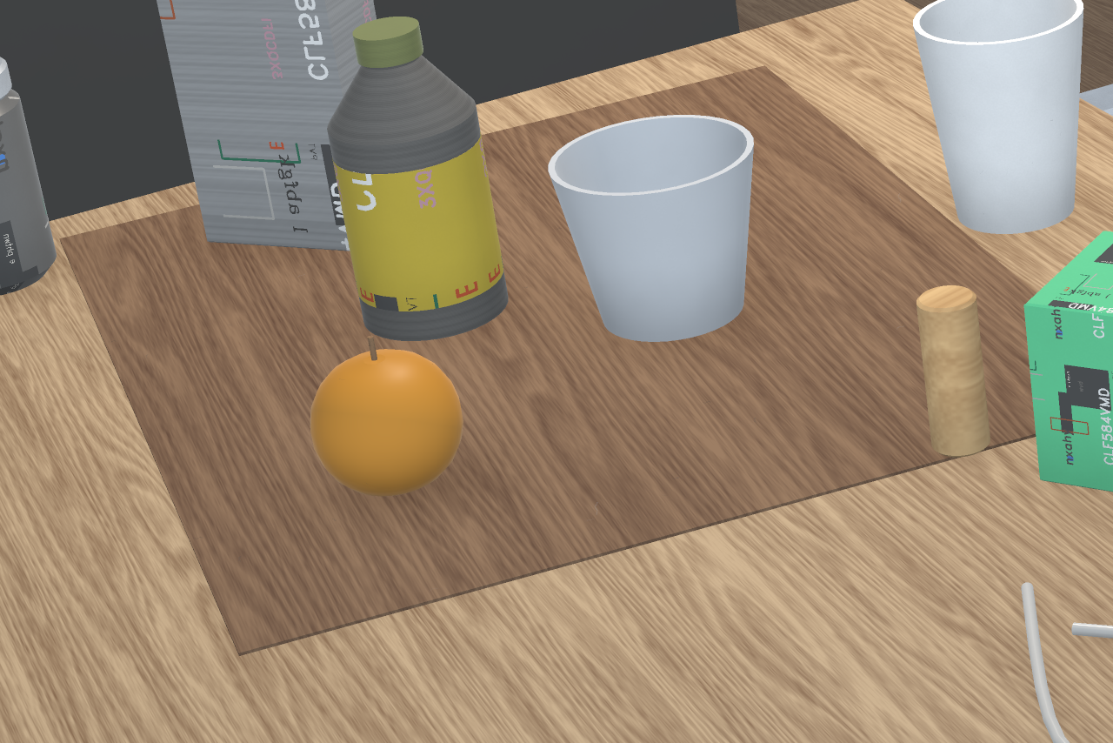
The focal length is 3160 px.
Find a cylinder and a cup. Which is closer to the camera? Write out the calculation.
Cylinder: at (953, 371), depth ~ 124.1 cm
Cup: at (1005, 106), depth ~ 141.6 cm
Depths: 124.1 < 141.6
Answer: cylinder
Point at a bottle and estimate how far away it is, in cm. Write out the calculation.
Pixel: (415, 191)
Opposite edges: (383, 18), (441, 338)
Apparent size = sqrt((441 - 383)**2 + (338 - 18)**2) = 325 px
True size ~ 14.6 cm
Depth = focal length * true size / apparent size = 3160 * 14.6 / 325 = 142.0 cm
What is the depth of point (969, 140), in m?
1.43
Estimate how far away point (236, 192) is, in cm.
156.0
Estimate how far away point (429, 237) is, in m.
1.42
